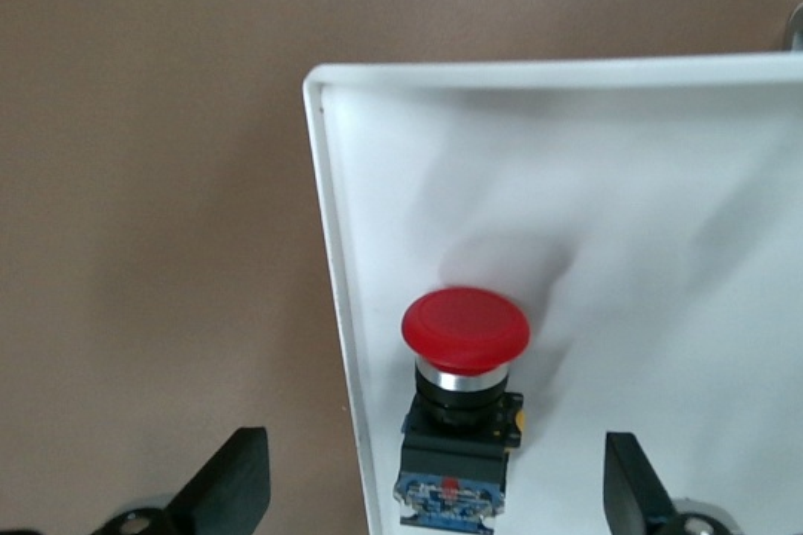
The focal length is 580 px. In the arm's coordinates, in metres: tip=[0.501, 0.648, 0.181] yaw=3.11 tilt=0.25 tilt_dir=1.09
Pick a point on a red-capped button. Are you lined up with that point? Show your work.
Red-capped button: at (467, 330)
Where the gripper would land: (448, 419)
Gap right in the image ≈ 0.005 m
Gap up in the image ≈ 0.027 m
Image right, in the arm's axes = (cos(yaw), sin(yaw)) = (cos(3.11), sin(3.11)) = (-1.000, 0.032)
Image up, in the arm's axes = (-sin(yaw), cos(yaw)) = (-0.032, -1.000)
Move = gap right · image right + gap up · image up = 0.005 · (-1.000, 0.032) + 0.027 · (-0.032, -1.000) = (-0.006, -0.027) m
Target = tip + move = (0.501, 0.648) + (-0.006, -0.027) = (0.495, 0.621) m
Length of the move = √((-0.006)² + (-0.027)²) = 0.028 m
Lined up (within 0.02 m)? 0.028 ≥ 0.02, so no
